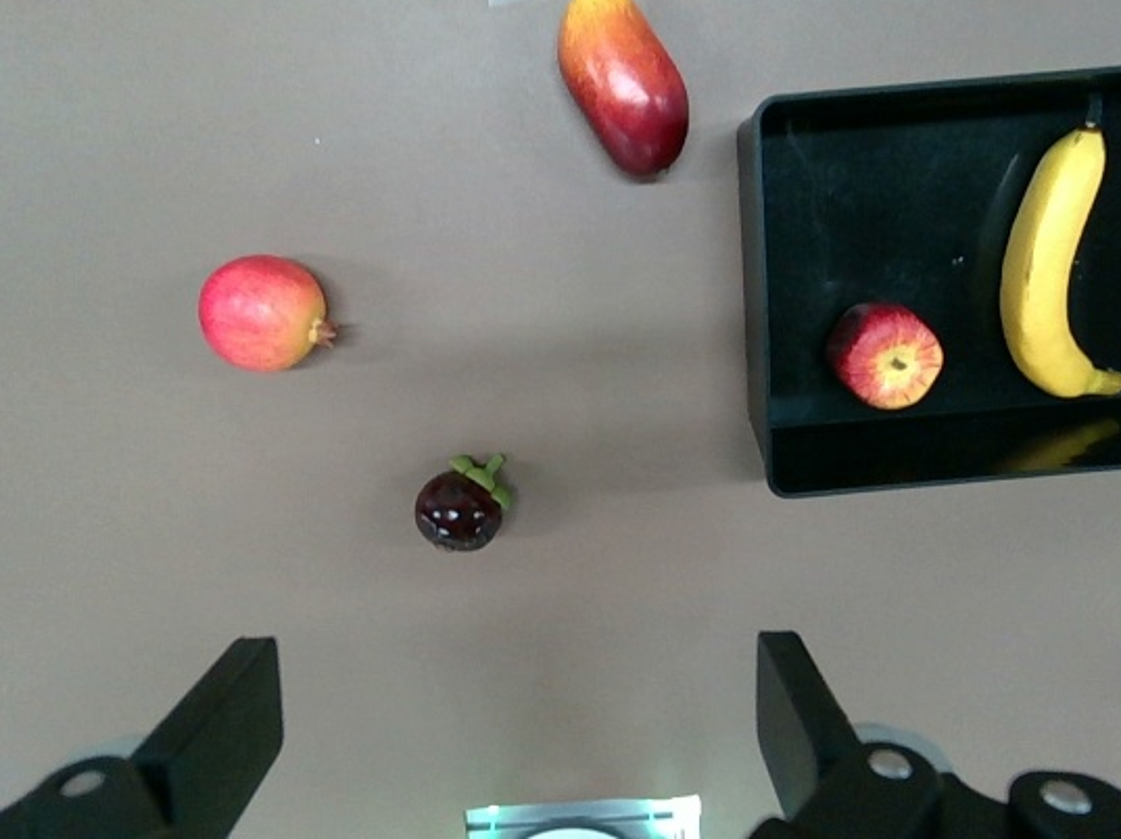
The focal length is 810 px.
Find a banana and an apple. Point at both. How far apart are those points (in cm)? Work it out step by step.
Banana: at (1065, 180), depth ≈ 52.0 cm
Apple: at (886, 353), depth ≈ 52.0 cm
Offset in the image plane ≈ 16.3 cm
Depth offset = 52.0 - 52.0 = 0.0 cm
Distance = sqrt(offset in the image plane^2 + depth offset^2) = sqrt(16.3^2 + 0.0^2) = 16.3 cm
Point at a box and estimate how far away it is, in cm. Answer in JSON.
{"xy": [881, 193], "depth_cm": 55.5}
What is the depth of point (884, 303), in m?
0.54
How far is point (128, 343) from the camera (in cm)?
58.0
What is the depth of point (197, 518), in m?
0.61
